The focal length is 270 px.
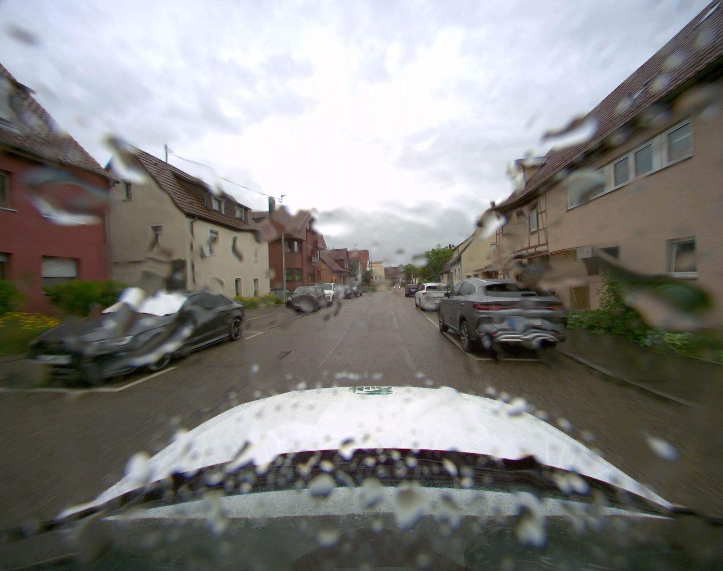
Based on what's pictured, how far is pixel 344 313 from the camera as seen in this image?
14.8 m

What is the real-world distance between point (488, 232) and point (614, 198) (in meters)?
22.8

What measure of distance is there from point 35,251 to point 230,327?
7.07 metres

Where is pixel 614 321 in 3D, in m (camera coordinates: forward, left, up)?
(6.67, -6.13, -0.92)

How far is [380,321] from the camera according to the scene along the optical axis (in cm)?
1118

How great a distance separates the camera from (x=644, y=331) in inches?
246

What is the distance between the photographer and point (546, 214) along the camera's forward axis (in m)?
12.4

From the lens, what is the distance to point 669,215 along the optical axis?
6.74m

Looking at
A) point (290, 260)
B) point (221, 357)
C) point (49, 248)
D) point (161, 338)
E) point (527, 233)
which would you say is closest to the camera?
point (161, 338)

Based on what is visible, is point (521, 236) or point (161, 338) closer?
point (161, 338)

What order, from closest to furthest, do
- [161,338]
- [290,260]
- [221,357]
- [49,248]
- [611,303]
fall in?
[161,338], [221,357], [611,303], [49,248], [290,260]

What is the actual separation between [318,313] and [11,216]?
429 inches

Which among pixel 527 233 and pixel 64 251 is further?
pixel 527 233

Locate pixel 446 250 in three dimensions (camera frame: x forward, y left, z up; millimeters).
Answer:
(61428, -18077, 7488)

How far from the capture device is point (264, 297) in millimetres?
20044

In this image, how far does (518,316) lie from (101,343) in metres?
7.16

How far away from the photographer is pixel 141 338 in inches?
183

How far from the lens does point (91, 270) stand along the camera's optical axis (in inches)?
389

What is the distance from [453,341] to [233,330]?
596 centimetres

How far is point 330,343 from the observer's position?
7241mm

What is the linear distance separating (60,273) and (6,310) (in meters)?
3.01

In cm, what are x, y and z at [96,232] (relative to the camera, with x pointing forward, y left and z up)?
(1012, 1009, 189)
